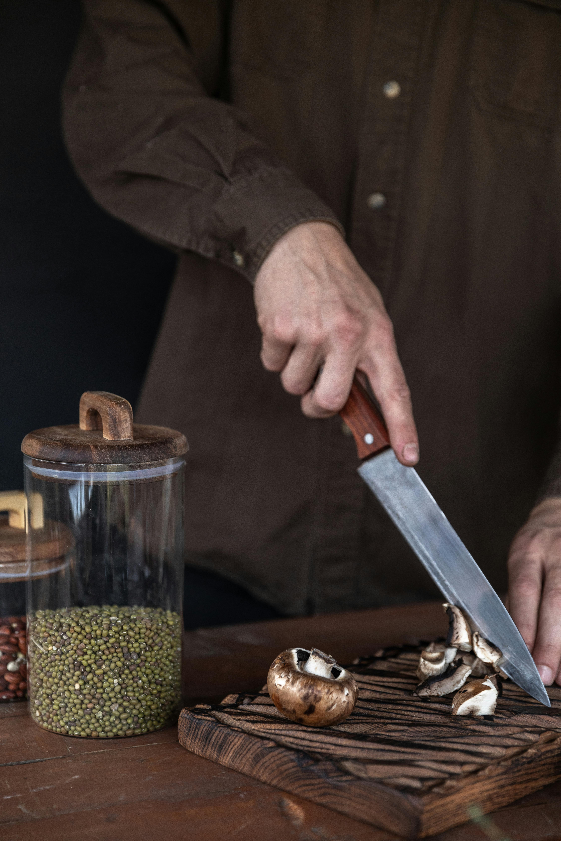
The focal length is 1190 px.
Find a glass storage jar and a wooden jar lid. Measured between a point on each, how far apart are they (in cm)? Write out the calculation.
Glass storage jar: pixel (108, 573), depth ~ 75.7 cm
Wooden jar lid: pixel (105, 436), depth ~ 73.1 cm
Gap in the image plane ~ 8.8 cm
Depth gap = 75.7 - 73.1 = 2.6 cm
Distance = sqrt(gap in the image plane**2 + depth gap**2) = sqrt(8.8**2 + 2.6**2) = 9.2 cm
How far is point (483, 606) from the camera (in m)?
0.808
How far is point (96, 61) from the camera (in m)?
1.060
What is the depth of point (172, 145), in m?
0.977
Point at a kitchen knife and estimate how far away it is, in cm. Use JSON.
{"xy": [436, 542], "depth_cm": 83.0}
